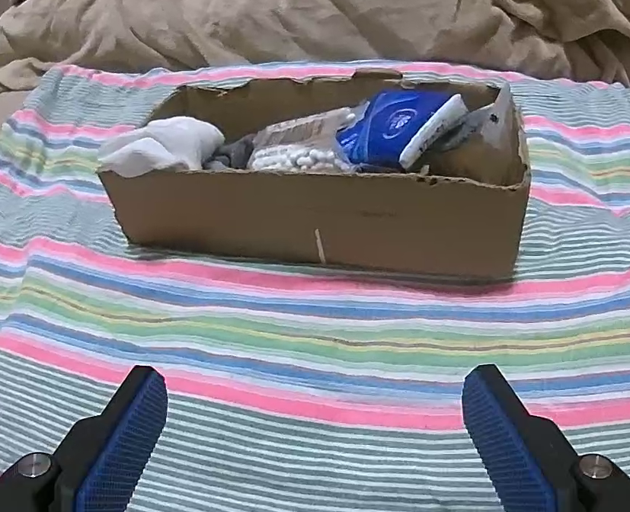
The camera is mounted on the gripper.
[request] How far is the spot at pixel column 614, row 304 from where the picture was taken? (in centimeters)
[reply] Approx. 23.0 cm.
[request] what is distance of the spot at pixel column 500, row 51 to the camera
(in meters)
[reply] Approx. 0.411 m.
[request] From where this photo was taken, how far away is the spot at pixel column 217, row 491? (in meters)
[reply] Approx. 0.198 m.
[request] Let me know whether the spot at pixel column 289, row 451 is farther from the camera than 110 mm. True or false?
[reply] True.
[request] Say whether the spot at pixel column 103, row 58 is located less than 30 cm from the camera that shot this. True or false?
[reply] False.
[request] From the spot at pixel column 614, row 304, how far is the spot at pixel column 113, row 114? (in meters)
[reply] Approx. 0.485 m.
